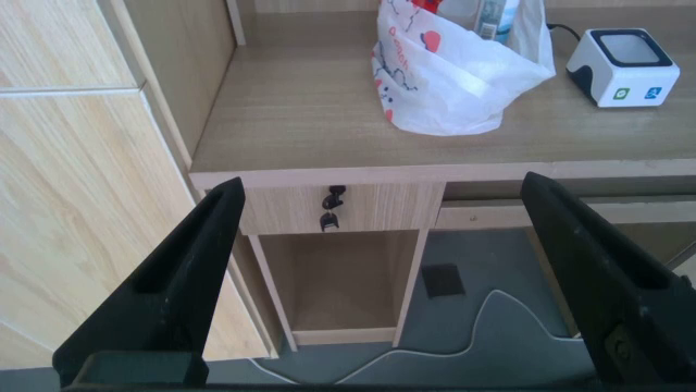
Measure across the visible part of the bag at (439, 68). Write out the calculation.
True size ≈ 23.9 cm
Edges: (373, 68), (555, 68)
Apparent size = 555 − 373 = 182 px
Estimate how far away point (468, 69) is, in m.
0.394
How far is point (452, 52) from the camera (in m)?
0.398
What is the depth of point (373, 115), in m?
0.485
